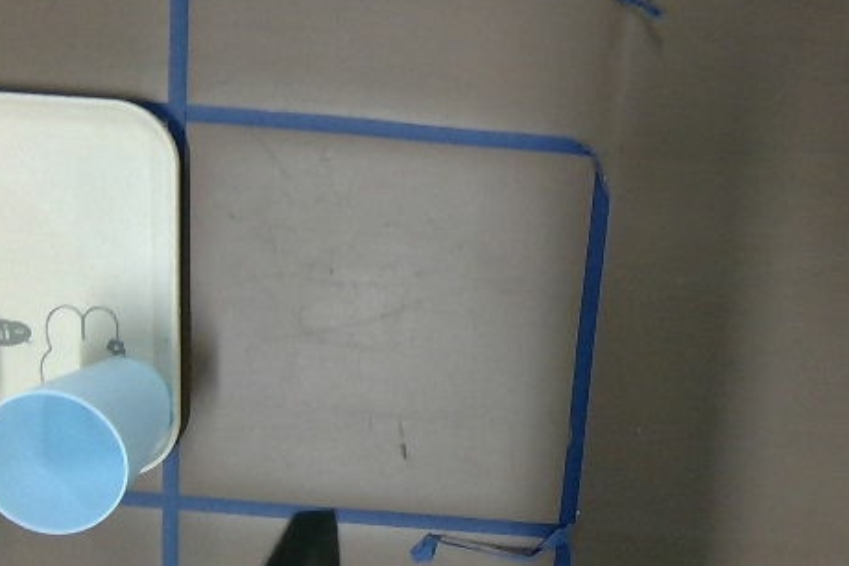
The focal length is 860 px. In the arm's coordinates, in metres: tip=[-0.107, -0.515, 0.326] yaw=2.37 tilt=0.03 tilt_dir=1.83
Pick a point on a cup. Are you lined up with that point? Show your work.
Cup: at (59, 454)
Going straight down, the gripper lands at: (555, 246)
Offset right in the image ≈ -0.278 m
Offset up in the image ≈ -0.104 m
Image right, in the arm's axes = (cos(yaw), sin(yaw)) = (cos(2.37), sin(2.37)) = (-0.717, 0.697)
Image up, in the arm's axes = (-sin(yaw), cos(yaw)) = (-0.697, -0.717)
Move = offset right * image right + offset up * image up = -0.278 * (-0.717, 0.697) + (-0.104) * (-0.697, -0.717) = (0.272, -0.119) m
New position = tip + move = (-0.107, -0.515) + (0.272, -0.119) = (0.165, -0.634) m
Length of the move = sqrt(0.272^2 + (-0.119)^2) = 0.297 m
Lined up (within 0.02 m)? 0.297 >= 0.02, so no
